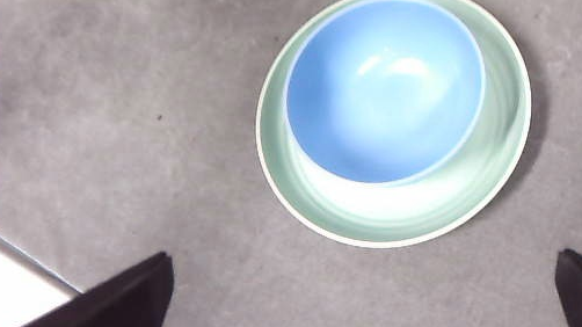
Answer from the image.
[request] so is the green plate located at column 366, row 215 within 20 cm of the fingertips in a straight line or what? Write 1 for yes and 0 for no.
[reply] 0
[request] which way from the blue bowl located at column 386, row 89 are the jaws in the image, right or left?
[reply] left
[request] Toward the blue bowl located at column 386, row 89, does the green plate located at column 366, row 215 need to move up or down in the image?
[reply] up
